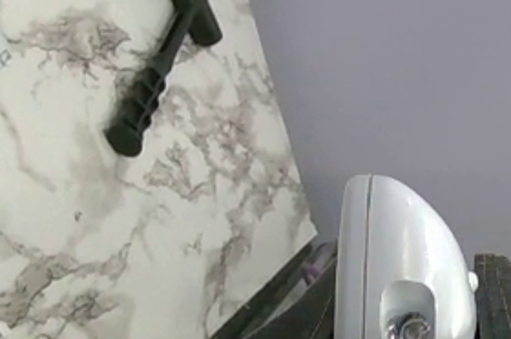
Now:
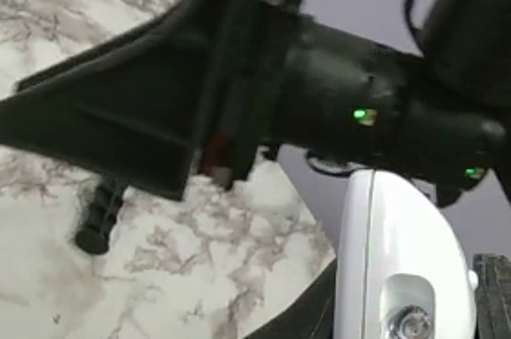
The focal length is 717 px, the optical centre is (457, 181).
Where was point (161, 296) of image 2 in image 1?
[169, 219]
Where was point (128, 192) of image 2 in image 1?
[161, 96]
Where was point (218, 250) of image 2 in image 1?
[221, 184]
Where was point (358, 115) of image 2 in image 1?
moved
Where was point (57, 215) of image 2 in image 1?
[94, 100]
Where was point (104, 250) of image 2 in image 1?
[134, 152]
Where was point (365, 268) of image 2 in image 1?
moved
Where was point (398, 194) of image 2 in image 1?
moved
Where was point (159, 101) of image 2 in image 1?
moved
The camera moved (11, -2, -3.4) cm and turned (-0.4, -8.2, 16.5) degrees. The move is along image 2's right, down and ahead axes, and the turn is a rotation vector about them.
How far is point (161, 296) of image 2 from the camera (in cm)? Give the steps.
In image 1: (169, 219)
Lens distortion: small
With the camera's turn undone = (169, 219) rotated by (0.4, 8.2, -16.5) degrees = (302, 275)
Disparity in x = 302 - 161 = 141 px
Pixels from centre = 302 - 457 = -155 px
Depth = (focal length * move right - pixels from centre * move ahead) / disparity = (717 * 11 - (-155) * (-3.4)) / 141 = (7887 - 527) / 141 = 7360 / 141 = 52.2 cm
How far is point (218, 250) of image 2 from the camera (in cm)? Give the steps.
In image 1: (221, 184)
Lens distortion: small
With the camera's turn undone = (221, 184) rotated by (0.4, 8.2, -16.5) degrees = (338, 229)
Disparity in x = 338 - 218 = 120 px
Pixels from centre = 338 - 457 = -119 px
Depth = (focal length * move right - pixels from centre * move ahead) / disparity = (717 * 11 - (-119) * (-3.4)) / 120 = (7887 - 404.6) / 120 = 7482.4 / 120 = 62.4 cm
